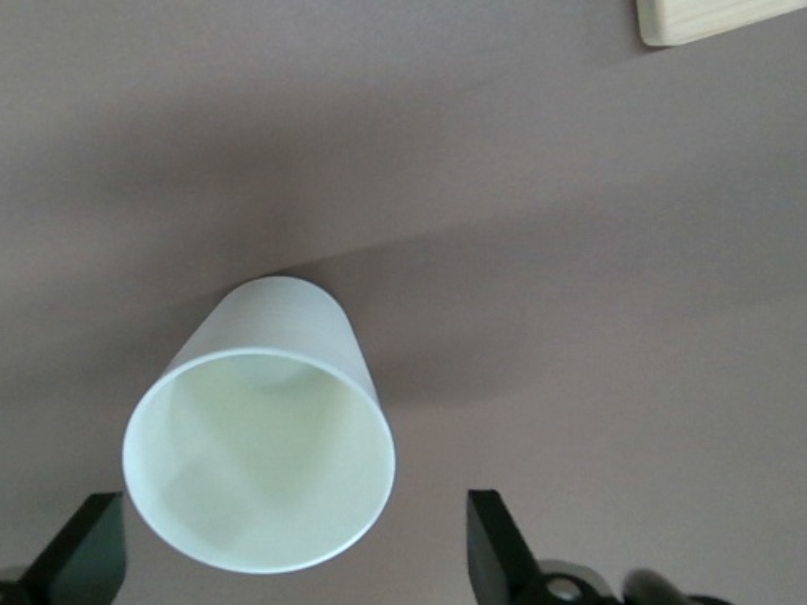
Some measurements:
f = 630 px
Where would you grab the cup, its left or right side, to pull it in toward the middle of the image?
right

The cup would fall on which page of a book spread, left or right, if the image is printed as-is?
left

